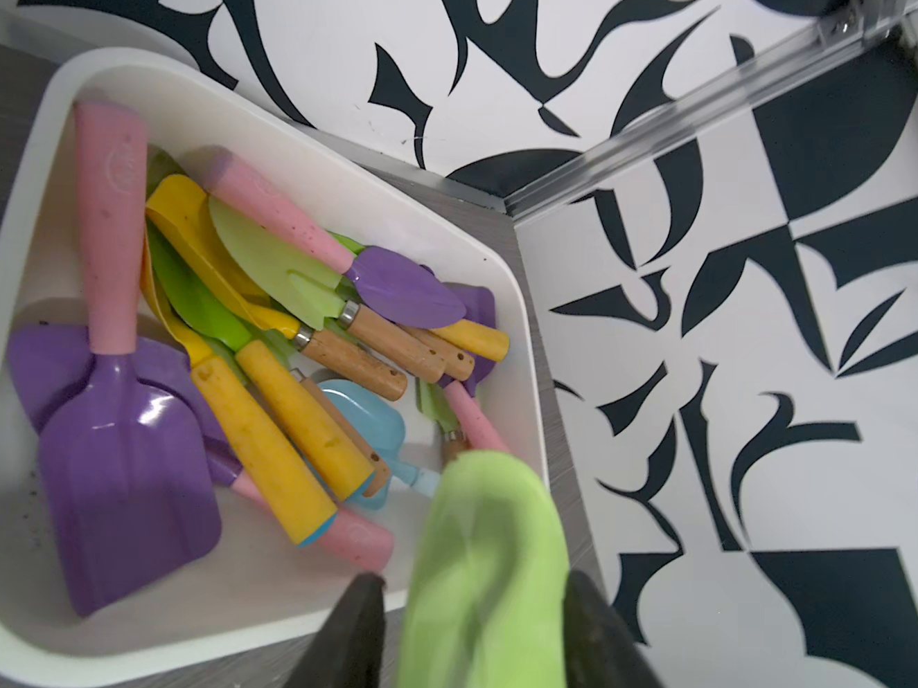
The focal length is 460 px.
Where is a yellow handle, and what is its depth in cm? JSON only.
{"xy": [346, 470], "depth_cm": 24.8}
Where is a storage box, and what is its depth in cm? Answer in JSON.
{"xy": [55, 655], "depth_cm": 14.4}
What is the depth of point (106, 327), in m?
0.200
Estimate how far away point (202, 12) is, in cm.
29.6
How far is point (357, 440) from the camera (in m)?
0.275
